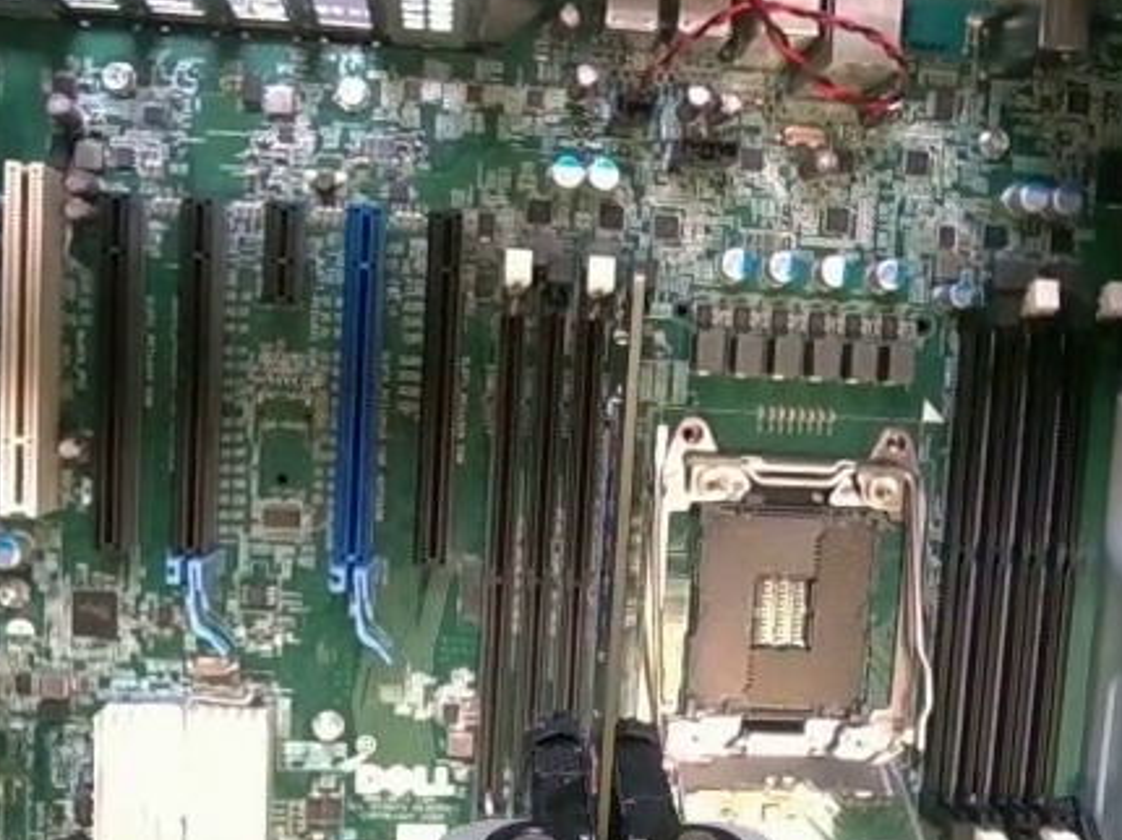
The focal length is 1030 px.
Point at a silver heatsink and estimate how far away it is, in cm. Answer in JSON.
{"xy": [186, 783], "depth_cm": 26.3}
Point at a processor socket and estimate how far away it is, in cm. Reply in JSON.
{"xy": [786, 606], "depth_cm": 27.9}
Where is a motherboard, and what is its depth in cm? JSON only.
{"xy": [290, 447], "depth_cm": 26.8}
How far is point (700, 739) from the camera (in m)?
0.278
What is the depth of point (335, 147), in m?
0.263
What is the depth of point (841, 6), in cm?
23.9
